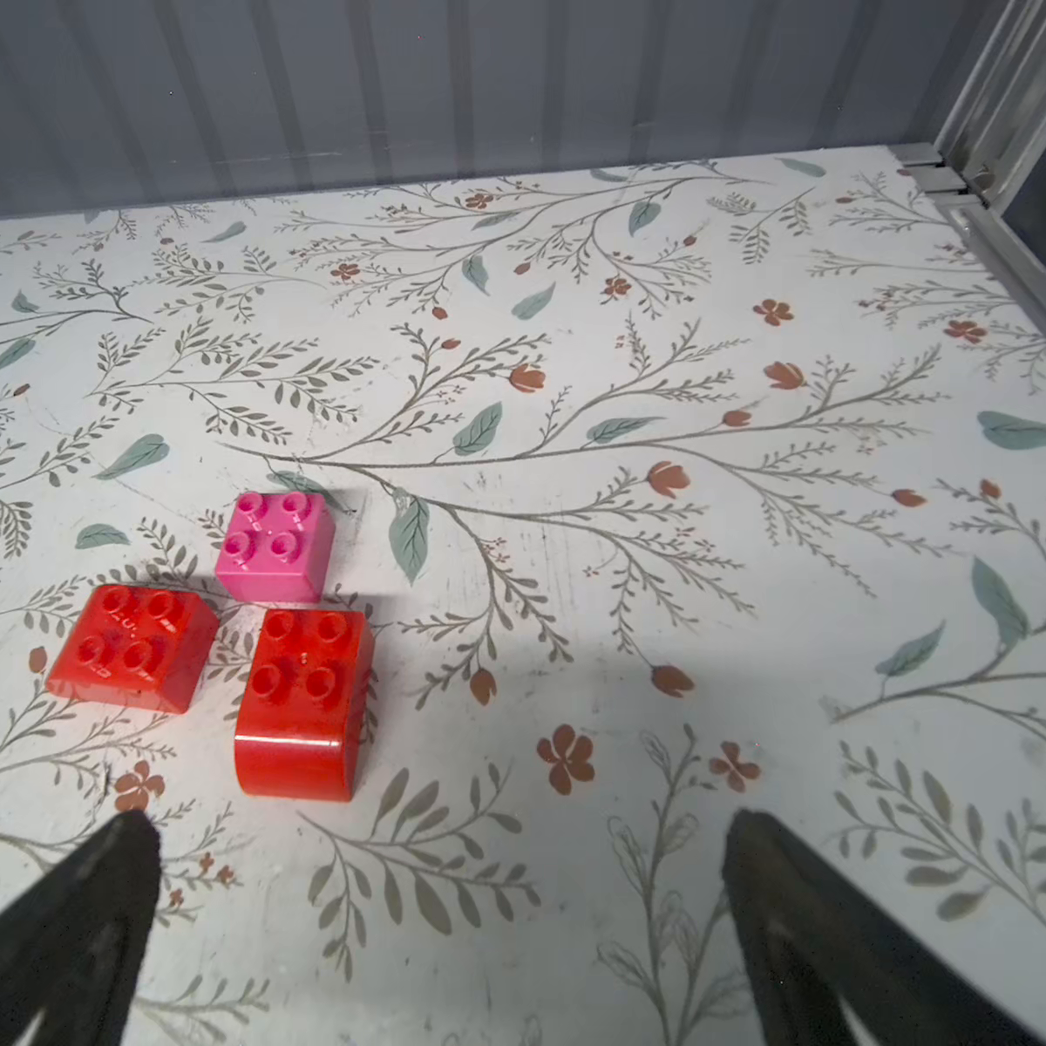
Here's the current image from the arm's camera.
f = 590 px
(1) For a two-finger grasp, how wide is the red lego brick at (x=134, y=655)? No need to be exact. Don't use digits.
Solution: forty-four millimetres
